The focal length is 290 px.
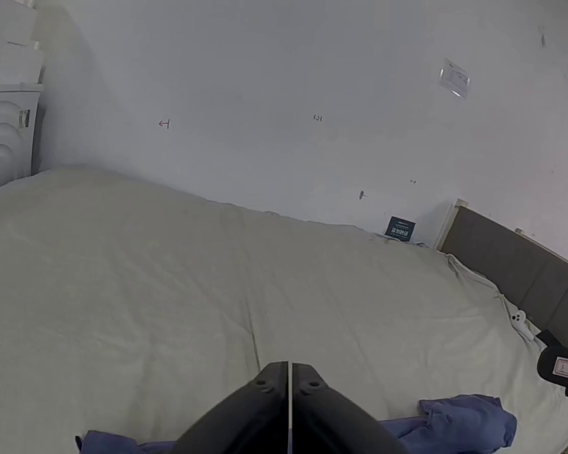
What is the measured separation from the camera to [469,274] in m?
1.139

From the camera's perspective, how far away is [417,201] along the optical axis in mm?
1474

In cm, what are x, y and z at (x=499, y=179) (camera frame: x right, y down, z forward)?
(140.8, -33.2, 152.5)

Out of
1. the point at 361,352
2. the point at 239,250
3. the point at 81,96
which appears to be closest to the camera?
the point at 361,352

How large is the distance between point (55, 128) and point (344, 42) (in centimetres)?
138.6

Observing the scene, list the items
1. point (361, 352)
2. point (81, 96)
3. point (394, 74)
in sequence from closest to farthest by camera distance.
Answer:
point (361, 352)
point (81, 96)
point (394, 74)

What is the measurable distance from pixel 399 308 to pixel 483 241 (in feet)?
2.772

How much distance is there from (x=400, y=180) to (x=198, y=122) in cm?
103.2

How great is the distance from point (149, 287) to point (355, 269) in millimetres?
624

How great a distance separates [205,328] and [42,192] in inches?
28.37

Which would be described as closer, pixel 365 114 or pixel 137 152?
pixel 137 152

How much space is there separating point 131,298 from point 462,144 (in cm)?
171.9

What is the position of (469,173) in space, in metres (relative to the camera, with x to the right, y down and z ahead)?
(1.109, -0.333, 1.475)

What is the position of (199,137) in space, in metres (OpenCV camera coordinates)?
(-0.364, -0.388, 1.170)

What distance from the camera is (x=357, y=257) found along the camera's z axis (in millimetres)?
1003

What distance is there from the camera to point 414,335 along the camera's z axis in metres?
0.616

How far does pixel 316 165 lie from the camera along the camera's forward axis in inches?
51.53

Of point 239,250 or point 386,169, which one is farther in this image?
point 386,169

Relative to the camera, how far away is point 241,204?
130.3 centimetres

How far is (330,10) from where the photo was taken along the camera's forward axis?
105.1cm

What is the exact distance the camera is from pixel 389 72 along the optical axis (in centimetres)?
120.2

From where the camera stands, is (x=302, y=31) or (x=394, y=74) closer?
(x=302, y=31)

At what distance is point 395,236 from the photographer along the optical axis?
4.982 ft
